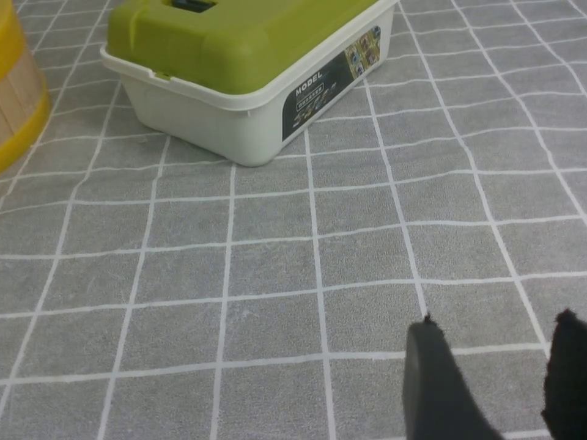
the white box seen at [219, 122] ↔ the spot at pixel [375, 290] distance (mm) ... 156
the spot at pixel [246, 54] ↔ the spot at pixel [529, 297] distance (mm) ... 201
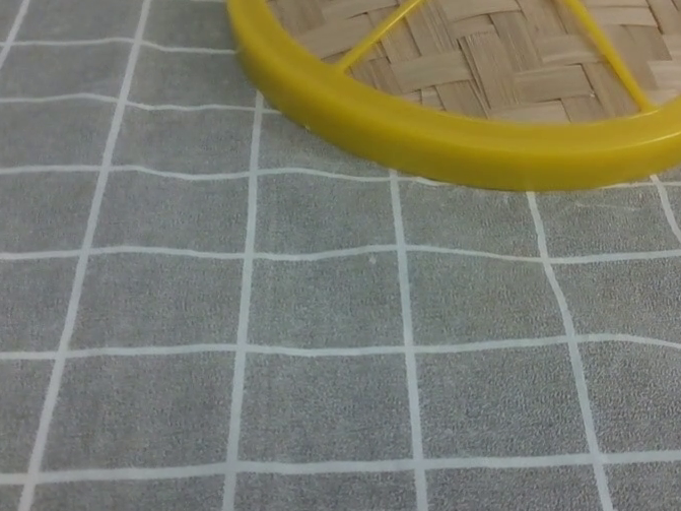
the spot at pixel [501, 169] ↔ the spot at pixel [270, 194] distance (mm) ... 77
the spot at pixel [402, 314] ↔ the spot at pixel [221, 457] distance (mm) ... 69
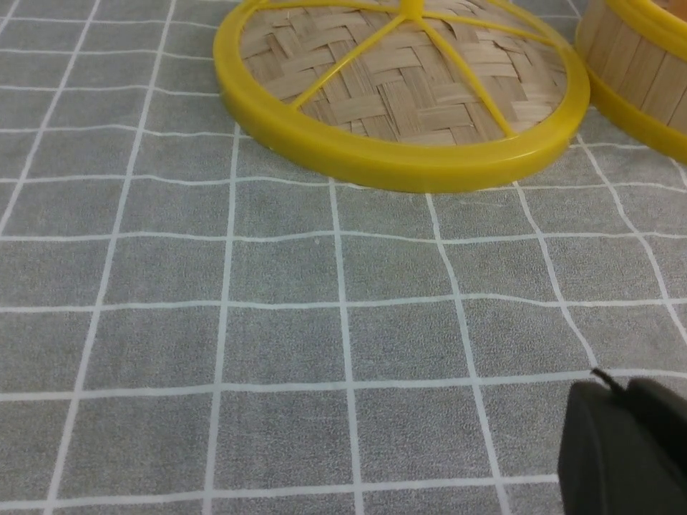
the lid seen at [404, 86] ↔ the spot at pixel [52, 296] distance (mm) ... 195
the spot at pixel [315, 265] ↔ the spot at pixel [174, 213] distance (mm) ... 68
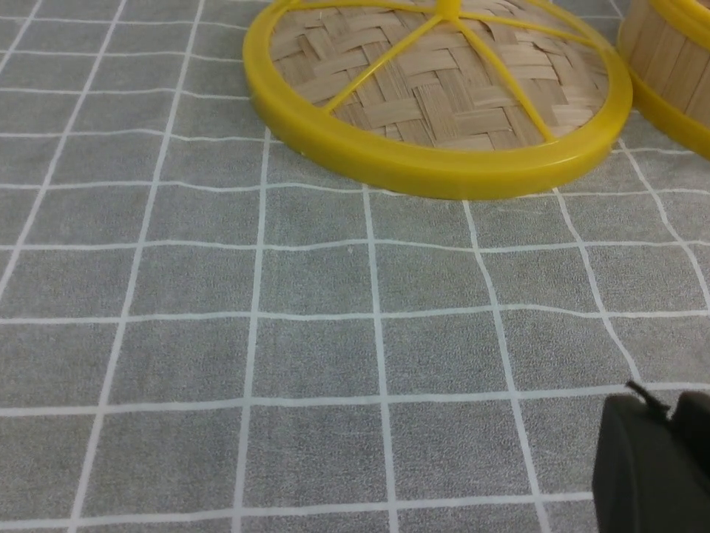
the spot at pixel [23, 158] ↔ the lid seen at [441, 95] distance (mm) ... 194
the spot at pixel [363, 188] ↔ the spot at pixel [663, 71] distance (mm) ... 183
